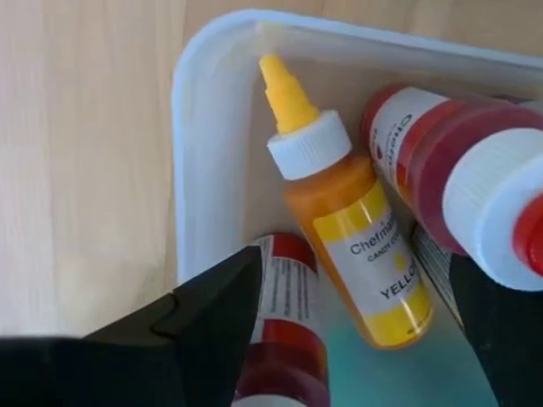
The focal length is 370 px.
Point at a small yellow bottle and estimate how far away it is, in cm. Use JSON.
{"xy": [335, 199], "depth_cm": 12.2}
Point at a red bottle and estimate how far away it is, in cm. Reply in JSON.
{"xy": [283, 380], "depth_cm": 9.3}
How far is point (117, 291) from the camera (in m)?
0.168
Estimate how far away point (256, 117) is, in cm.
14.3
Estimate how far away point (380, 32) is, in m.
0.134
